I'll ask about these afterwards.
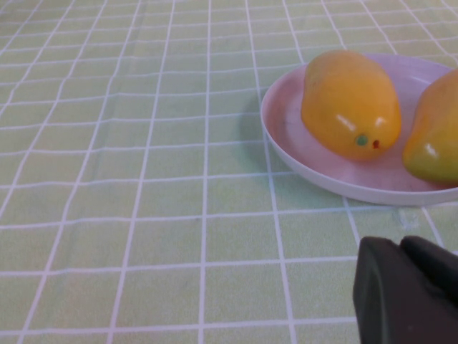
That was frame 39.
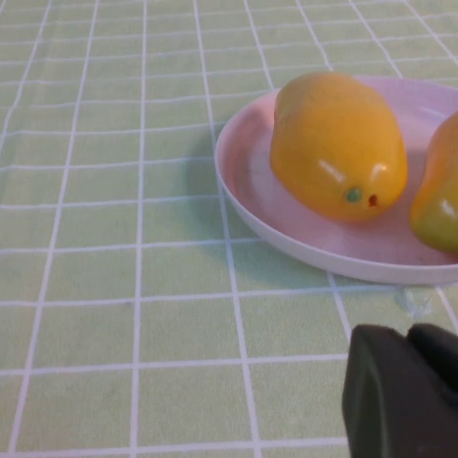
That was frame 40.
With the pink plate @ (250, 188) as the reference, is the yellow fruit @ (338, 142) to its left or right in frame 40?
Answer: right
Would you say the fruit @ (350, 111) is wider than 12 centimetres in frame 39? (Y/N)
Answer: N
